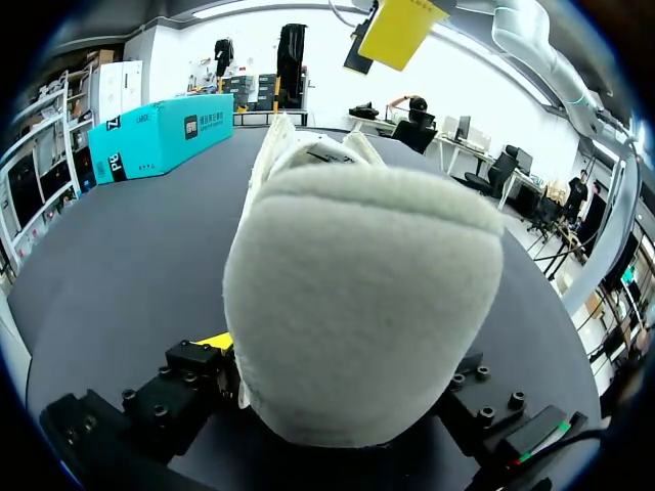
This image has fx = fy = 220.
distance camera the point at [479, 183]
Answer:
214.0 centimeters.
Looking at this photo, is the point at [219, 158] or the point at [401, 110] farther from where the picture was taken?
Answer:
The point at [401, 110].
Where along the depth axis is the point at [206, 323], counting from the camera?
Answer:
12.7 centimeters.
